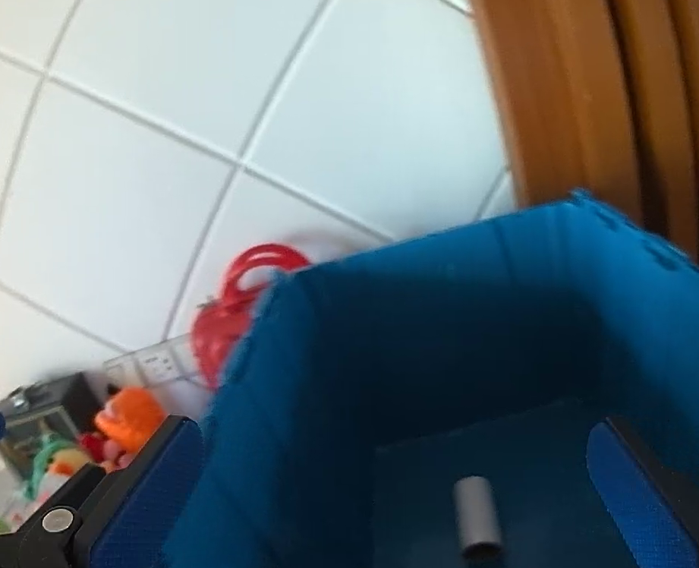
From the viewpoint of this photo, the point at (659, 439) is 0.34 m away.
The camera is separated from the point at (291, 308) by 0.54 m.
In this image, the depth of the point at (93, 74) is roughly 0.66 m.
